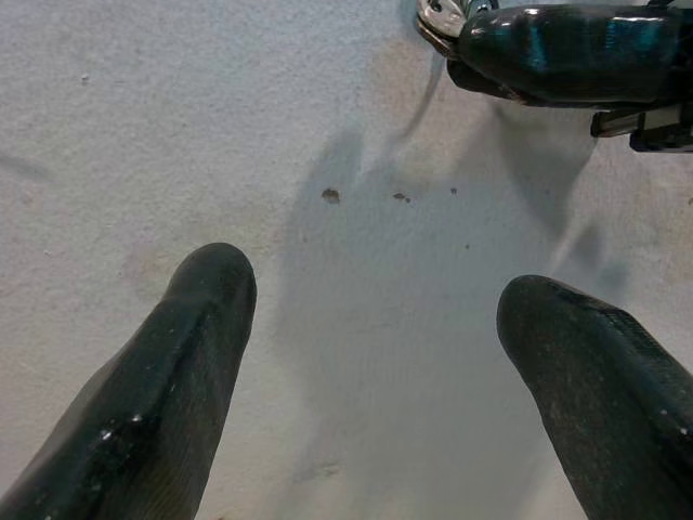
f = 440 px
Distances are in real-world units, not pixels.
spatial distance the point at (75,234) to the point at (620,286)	0.290 meters
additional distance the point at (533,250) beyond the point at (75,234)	0.048 meters
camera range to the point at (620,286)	0.256 meters
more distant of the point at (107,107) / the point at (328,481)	the point at (328,481)
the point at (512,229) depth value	0.227 meters
